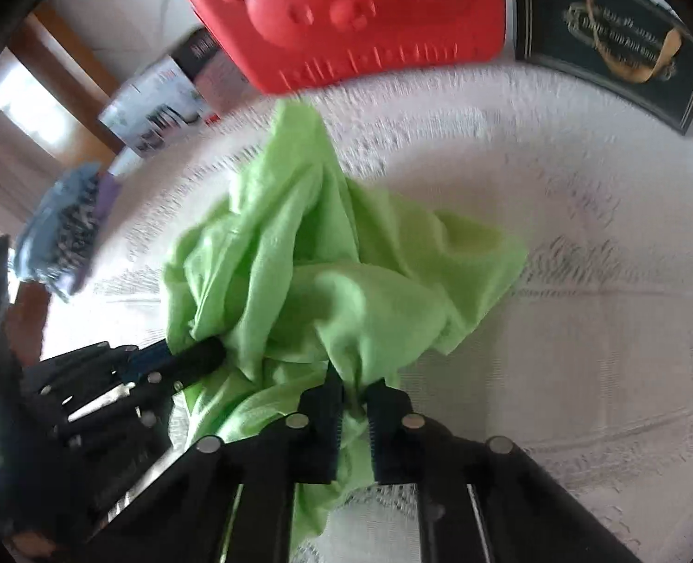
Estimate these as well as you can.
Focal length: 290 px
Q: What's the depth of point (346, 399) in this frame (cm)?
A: Point (346, 399) sits about 10.1 centimetres away.
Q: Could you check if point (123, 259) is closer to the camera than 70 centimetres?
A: Yes.
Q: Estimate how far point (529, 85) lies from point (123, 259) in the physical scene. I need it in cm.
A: Roughly 53.4 centimetres.
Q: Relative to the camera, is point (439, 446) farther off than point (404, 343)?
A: No.
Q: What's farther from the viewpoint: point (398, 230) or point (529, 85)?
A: Point (529, 85) lies farther out.
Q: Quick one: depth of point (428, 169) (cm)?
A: Depth: 19.8 centimetres.
